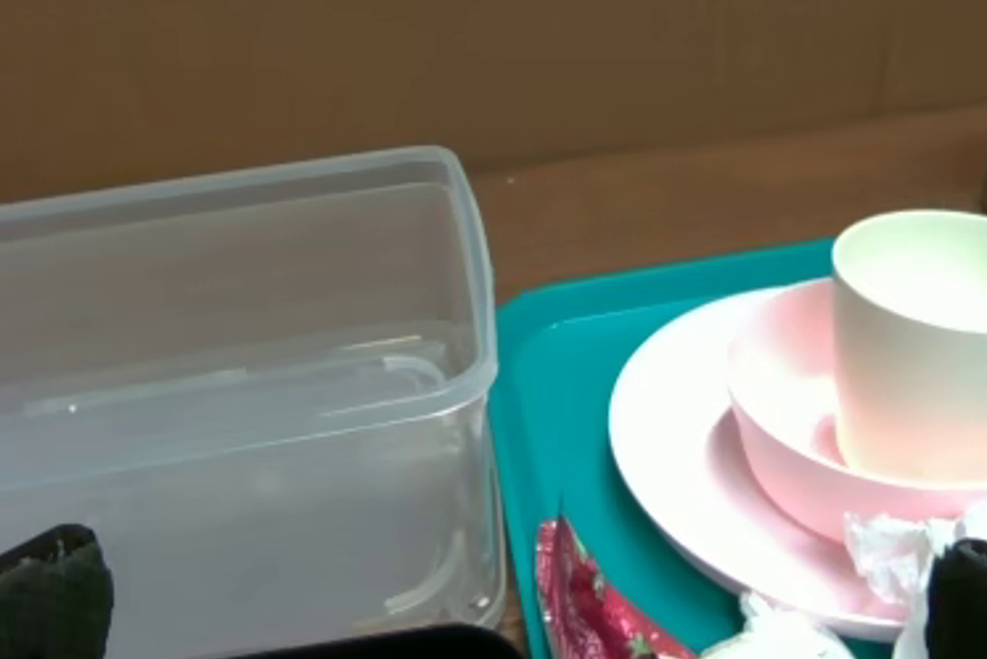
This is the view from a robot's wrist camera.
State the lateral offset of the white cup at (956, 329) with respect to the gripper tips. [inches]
Right: 5.0 in.
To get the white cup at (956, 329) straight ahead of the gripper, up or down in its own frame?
Down.
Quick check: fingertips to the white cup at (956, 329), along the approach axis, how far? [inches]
5.7 in.
